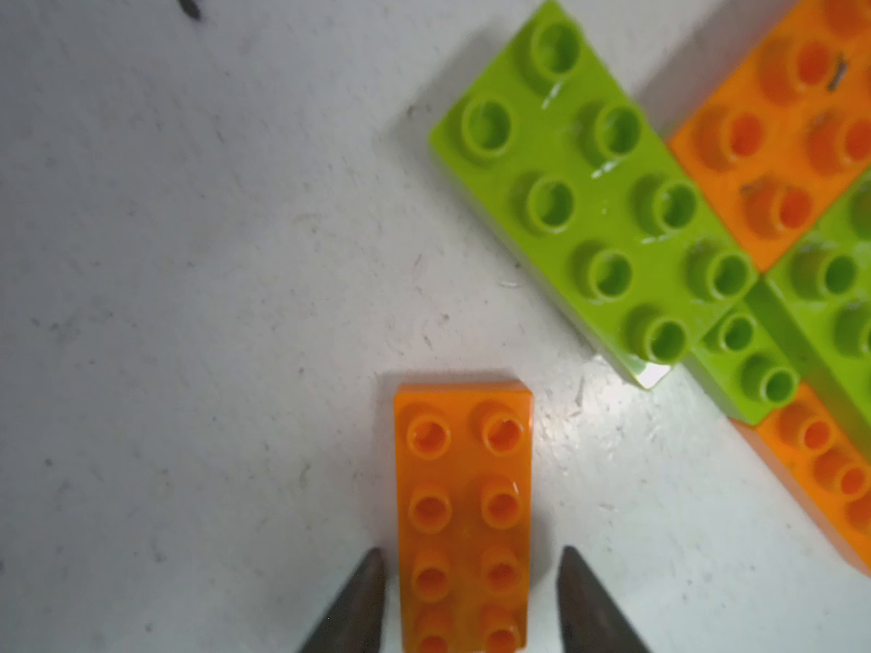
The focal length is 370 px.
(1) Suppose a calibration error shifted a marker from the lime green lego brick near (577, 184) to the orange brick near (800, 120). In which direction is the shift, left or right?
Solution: right
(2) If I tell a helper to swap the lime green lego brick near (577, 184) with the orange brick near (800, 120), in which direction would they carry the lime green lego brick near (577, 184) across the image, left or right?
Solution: right
